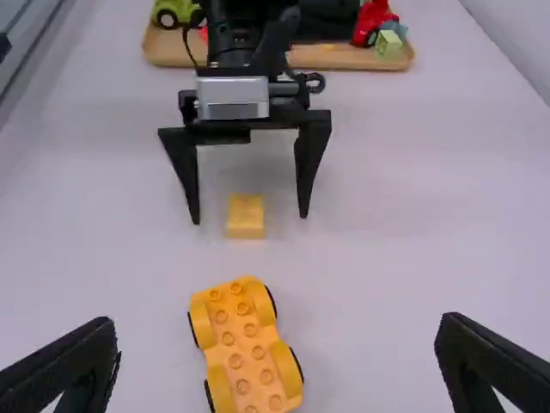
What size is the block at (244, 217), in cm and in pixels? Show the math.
Real span ≈ 4.0 cm
Edges: (244, 194), (244, 238)
Span in pixels = 238 − 194 = 44 px
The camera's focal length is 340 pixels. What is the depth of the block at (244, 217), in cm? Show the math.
Distance from the camera = focal length × real span ÷ span in pixels = 340 × 4.0 ÷ 44 = 30.9 cm
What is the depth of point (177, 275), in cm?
27.5
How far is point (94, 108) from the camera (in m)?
0.386
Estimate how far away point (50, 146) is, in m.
0.348
